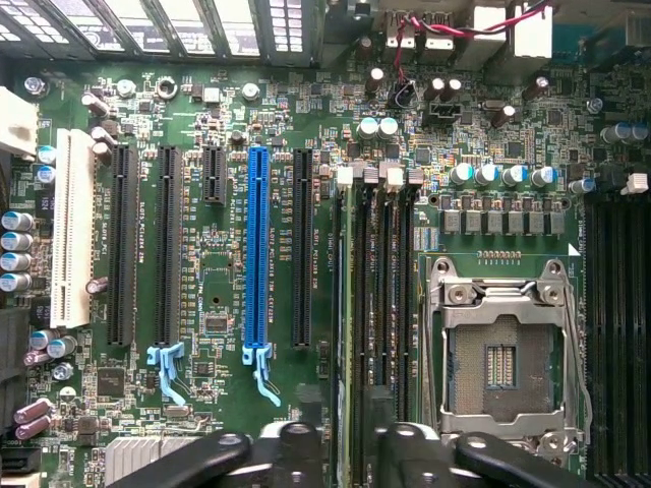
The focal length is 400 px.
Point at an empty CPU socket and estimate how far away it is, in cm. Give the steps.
Location: (498, 356)
Edges: (442, 348), (570, 348)
Apparent size = 570 - 442 = 128 px
Actual size ≈ 6.1 cm
Depth = focal length * actual size / apparent size = 400 * 6.1 / 128 = 19.1 cm
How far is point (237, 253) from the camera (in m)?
0.189
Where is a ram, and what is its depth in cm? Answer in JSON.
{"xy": [349, 305], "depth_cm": 18.0}
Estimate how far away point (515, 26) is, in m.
0.169
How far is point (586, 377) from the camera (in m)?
0.195
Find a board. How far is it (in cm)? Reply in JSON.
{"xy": [226, 203], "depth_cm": 18.9}
